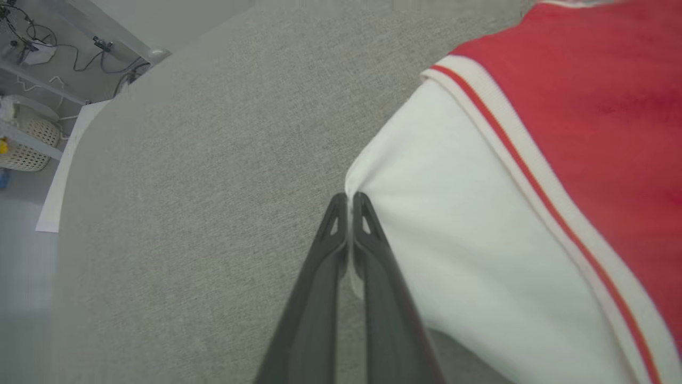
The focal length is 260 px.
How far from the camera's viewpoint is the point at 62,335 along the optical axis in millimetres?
190

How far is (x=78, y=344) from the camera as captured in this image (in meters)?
0.180

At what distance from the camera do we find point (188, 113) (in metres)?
0.203

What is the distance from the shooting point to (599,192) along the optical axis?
10.1cm

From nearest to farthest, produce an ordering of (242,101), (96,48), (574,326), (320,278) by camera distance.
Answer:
(320,278) → (574,326) → (242,101) → (96,48)

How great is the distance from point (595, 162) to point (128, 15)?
58.3 centimetres

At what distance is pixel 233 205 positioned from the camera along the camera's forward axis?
0.531 feet

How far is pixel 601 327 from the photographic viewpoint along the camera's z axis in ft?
0.306

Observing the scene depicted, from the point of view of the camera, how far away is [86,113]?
23.16 inches

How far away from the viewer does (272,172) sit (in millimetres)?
160

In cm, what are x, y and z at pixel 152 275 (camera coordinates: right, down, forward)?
(-12.5, 6.2, 16.9)

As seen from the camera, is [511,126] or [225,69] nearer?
[511,126]

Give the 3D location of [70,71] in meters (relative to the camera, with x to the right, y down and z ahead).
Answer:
(-1.086, -0.446, 0.987)

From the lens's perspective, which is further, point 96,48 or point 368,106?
point 96,48

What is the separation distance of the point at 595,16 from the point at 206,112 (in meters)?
0.239

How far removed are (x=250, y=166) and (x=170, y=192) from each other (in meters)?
0.068

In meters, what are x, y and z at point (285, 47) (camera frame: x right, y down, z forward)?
(-0.040, -0.100, 0.191)

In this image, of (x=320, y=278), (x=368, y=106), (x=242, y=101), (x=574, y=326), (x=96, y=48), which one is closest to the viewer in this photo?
(x=320, y=278)

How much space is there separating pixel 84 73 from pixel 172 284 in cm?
126.1

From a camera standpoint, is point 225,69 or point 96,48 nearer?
point 225,69

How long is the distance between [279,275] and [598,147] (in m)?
0.159

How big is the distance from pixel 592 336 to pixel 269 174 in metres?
0.168

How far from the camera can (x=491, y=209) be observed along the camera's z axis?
11.5cm
